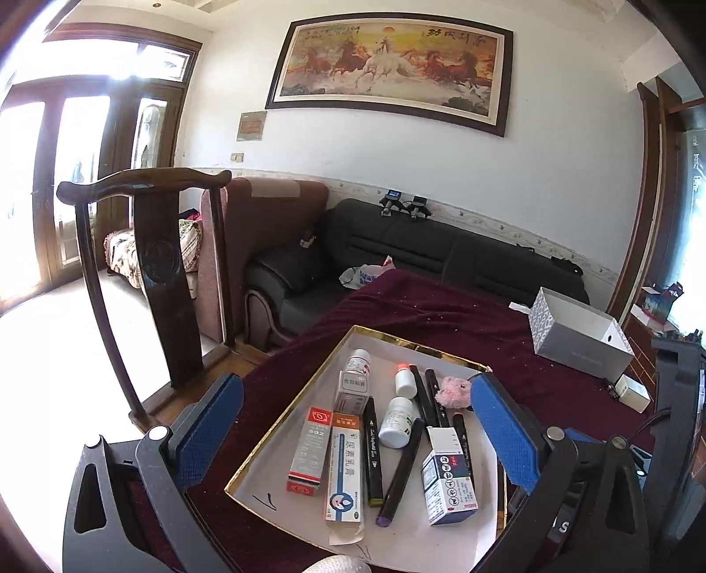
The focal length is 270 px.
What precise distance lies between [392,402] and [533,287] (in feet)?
4.86

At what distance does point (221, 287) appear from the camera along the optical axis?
0.65 metres

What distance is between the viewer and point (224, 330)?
707mm

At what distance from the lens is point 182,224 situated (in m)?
1.25

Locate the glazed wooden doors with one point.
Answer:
(66, 176)

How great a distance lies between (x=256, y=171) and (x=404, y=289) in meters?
1.93

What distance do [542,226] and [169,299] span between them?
1.93 m

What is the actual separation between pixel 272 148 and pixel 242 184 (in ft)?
3.48

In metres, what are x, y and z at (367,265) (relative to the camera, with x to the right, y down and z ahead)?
(0.075, -0.184, 1.493)

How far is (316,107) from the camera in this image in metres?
1.65

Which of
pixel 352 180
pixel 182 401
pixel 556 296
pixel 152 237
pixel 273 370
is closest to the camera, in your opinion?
pixel 273 370

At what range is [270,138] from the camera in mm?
1858

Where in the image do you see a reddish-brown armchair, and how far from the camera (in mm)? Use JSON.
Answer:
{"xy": [265, 229], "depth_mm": 1329}

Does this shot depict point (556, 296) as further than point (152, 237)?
Yes

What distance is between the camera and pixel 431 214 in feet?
5.46

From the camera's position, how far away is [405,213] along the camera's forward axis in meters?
1.61

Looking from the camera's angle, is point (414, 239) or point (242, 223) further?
point (414, 239)

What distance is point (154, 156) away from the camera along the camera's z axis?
6.408 feet

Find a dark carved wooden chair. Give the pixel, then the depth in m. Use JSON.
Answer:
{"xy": [159, 265], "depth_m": 0.452}

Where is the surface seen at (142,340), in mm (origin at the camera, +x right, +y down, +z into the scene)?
(-1265, 253, 1241)
